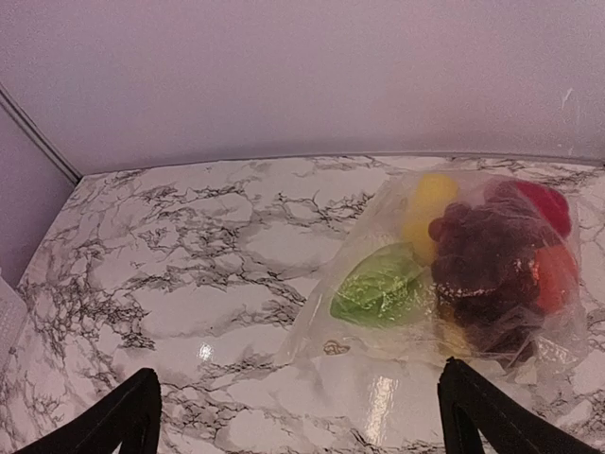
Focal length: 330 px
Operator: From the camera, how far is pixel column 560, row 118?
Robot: 29.4 cm
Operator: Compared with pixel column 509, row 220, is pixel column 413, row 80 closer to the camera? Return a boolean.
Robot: false
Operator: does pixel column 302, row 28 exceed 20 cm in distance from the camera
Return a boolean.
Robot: true
